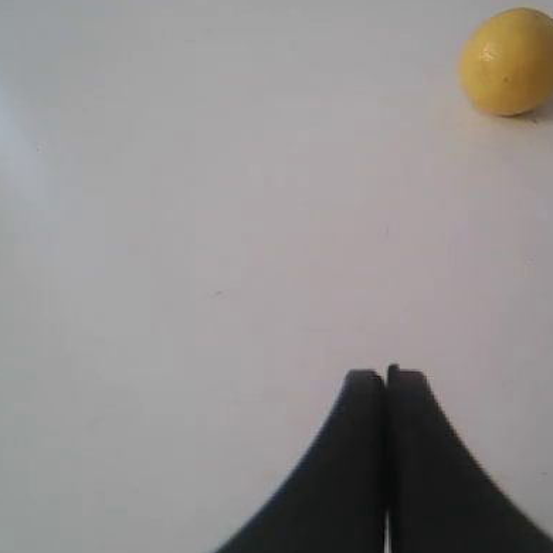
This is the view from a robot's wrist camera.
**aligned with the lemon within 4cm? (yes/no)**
no

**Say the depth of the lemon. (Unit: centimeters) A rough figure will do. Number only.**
37

